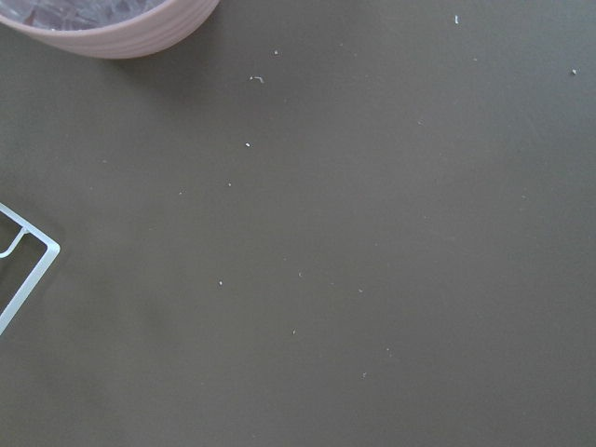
Operator: From the camera, how far is the surface at <194, 109>, in centimeters?
Robot: 34.6 cm
Operator: What's the distance to the surface at <508, 79> from the camera position, in centimeters?
Robot: 33.9 cm
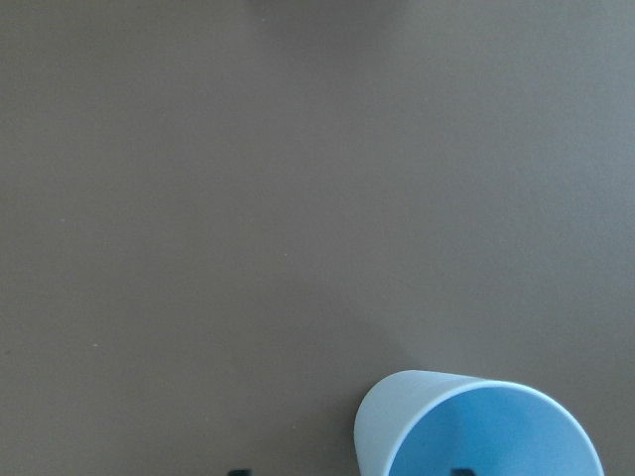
Operator: From the camera, how far is the surface at <357, 316>, in centimeters?
Robot: 22.6 cm
Operator: What's the distance to the surface at <78, 423> from the camera position, in centimeters?
Robot: 20.5 cm
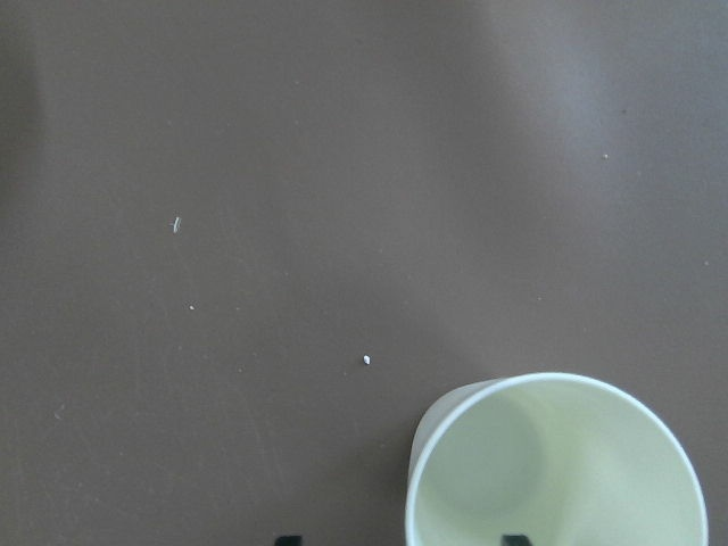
Operator: From the camera, how far is the surface at <555, 495>, in centimeters?
Robot: 20.2 cm
Operator: What's the distance to the surface at <581, 455> from the camera position, in centimeters?
Robot: 18.9 cm
